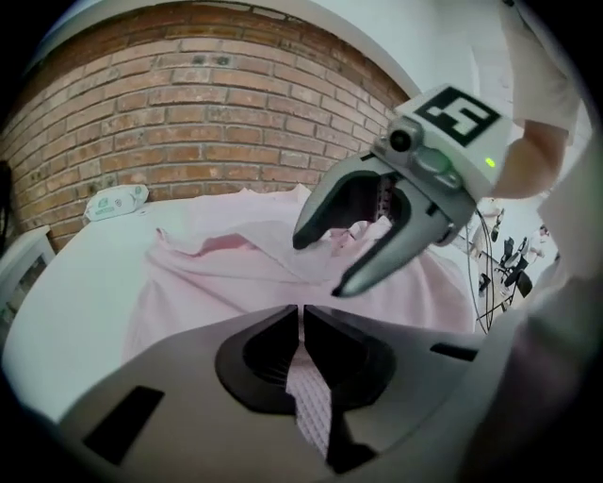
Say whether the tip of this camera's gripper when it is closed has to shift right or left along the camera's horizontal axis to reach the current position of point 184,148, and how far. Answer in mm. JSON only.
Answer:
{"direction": "left", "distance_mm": 359}

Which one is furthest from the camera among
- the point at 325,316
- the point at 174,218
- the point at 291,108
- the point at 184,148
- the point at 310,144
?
the point at 310,144

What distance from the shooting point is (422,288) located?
164mm

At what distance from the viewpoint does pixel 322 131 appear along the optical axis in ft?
1.494

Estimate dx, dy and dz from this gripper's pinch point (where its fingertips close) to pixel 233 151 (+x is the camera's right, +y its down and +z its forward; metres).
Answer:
(-0.222, -0.330, 0.270)

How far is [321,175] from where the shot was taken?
55.4 centimetres

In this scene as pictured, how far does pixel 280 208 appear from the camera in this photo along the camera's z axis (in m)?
0.357

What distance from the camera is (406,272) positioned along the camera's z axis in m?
0.191

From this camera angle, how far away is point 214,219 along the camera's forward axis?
0.267 meters

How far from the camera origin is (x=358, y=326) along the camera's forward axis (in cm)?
7.1

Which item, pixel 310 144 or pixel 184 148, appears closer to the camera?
pixel 184 148

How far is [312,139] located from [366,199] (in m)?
0.471

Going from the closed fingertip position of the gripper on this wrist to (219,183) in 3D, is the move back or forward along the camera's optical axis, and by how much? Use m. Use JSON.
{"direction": "forward", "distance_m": 0.301}

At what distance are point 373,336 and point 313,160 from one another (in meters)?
0.568

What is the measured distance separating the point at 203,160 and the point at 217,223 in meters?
0.269

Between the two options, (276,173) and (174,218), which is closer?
(174,218)

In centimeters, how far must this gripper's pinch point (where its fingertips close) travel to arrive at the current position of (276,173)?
47.6

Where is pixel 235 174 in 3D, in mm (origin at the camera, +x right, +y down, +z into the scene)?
(-218, -214, 418)

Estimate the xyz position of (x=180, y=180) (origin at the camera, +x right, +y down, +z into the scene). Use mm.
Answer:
(-382, -184, 348)

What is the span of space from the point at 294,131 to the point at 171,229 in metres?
0.467

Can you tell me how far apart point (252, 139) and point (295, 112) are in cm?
17.3

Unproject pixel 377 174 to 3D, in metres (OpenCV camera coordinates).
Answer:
(0.063, -0.053, 0.102)

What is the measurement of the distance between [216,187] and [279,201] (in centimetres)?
22.3

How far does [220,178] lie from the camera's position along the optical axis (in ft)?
1.332

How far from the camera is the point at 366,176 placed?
0.352 ft

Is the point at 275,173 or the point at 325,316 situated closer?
the point at 325,316

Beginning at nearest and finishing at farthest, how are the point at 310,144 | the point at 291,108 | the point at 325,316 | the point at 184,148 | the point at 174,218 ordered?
the point at 325,316 → the point at 174,218 → the point at 184,148 → the point at 291,108 → the point at 310,144
